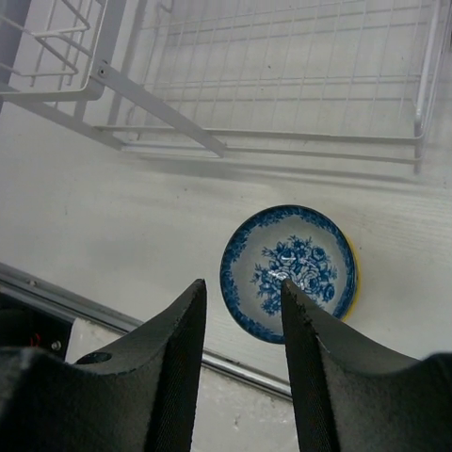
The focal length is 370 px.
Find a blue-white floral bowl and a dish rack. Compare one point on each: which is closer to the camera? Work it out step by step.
Blue-white floral bowl: at (293, 242), depth ≈ 35.3 cm
Dish rack: at (178, 77), depth ≈ 53.0 cm
Comparison: 35.3 < 53.0
Closer to the camera: blue-white floral bowl
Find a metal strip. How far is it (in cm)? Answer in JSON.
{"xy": [19, 284], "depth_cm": 61.5}
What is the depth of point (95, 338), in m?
0.516
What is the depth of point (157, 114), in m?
0.296
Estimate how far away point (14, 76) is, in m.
0.711
